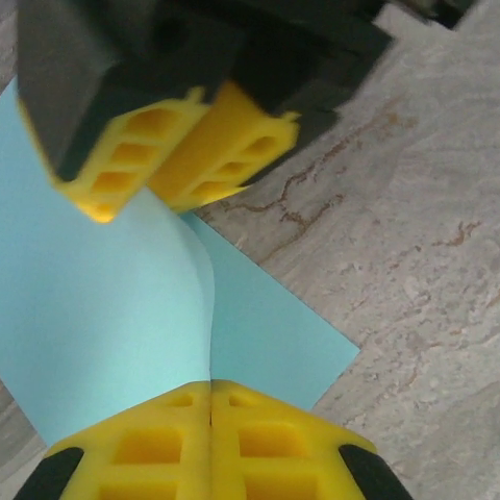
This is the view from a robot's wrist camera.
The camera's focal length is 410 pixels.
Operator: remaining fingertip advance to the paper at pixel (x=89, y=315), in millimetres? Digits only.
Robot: 62
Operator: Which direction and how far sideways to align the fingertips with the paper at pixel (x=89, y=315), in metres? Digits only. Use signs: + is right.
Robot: -0.046
